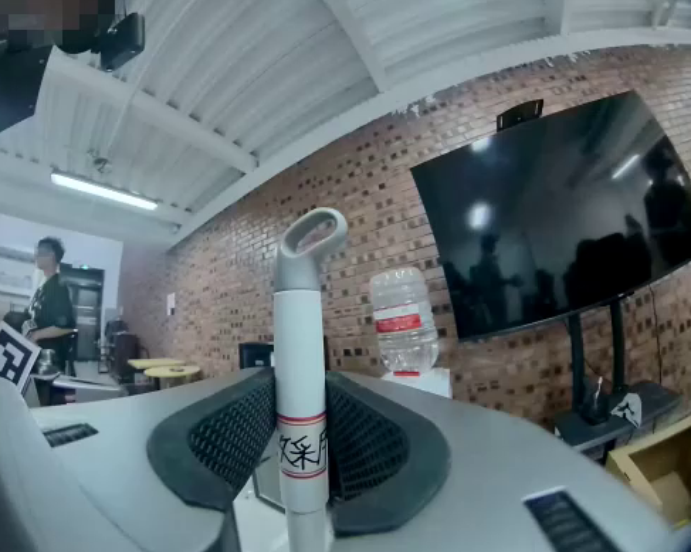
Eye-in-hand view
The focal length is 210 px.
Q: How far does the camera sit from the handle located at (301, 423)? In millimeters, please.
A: 84 millimeters.
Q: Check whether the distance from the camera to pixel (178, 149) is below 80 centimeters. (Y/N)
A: N.
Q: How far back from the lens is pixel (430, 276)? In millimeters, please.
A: 1197 millimeters.
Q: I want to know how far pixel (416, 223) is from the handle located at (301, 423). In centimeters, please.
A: 131 centimeters.
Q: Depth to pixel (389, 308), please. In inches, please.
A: 36 inches.
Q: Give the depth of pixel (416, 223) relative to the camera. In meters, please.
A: 1.26 meters.
